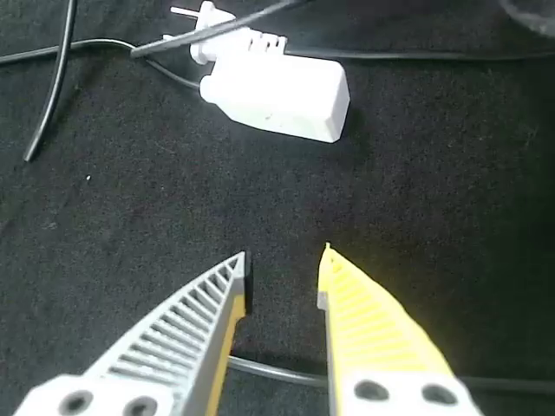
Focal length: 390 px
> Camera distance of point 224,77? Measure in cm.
19.1
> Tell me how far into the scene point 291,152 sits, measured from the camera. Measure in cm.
20.8
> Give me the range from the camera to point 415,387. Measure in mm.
87
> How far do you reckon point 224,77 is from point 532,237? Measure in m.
0.157
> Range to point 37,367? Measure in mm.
237
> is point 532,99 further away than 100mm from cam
Yes
